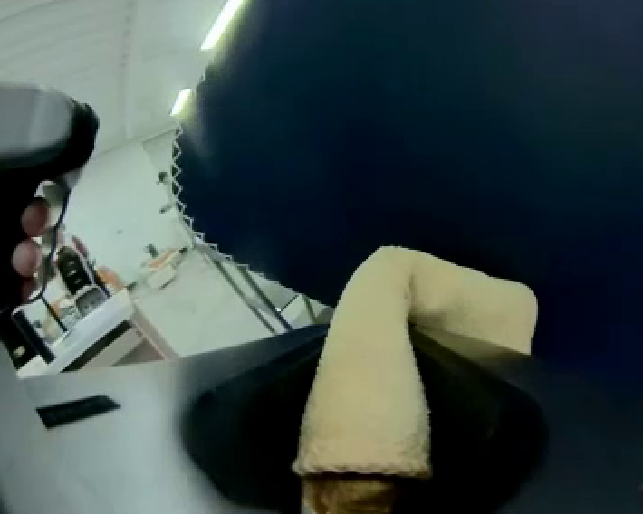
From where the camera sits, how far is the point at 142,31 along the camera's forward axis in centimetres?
184.1

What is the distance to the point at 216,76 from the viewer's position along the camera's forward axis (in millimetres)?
143

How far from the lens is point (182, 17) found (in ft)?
6.831

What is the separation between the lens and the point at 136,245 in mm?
4731

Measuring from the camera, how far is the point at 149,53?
7.930 feet

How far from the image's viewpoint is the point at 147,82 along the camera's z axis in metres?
3.048

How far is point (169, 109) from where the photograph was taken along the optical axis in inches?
169.62

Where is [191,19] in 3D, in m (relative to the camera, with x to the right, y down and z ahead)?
(-1.602, -2.460, 2.184)

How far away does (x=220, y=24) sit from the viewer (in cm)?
215.5

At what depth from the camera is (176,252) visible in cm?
490.2
